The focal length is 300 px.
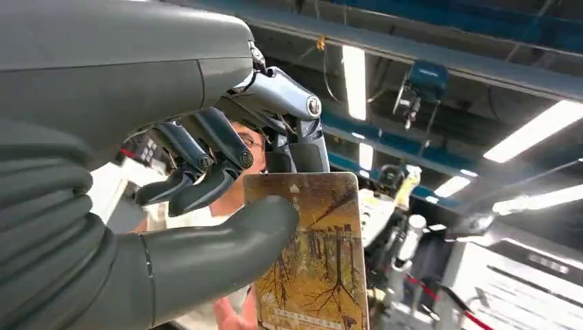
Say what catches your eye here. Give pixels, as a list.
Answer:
- card [312, 254]

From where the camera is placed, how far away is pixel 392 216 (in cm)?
198.2

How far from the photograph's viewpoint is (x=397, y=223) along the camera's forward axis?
1.955 m

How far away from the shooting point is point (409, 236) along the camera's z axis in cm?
182.2
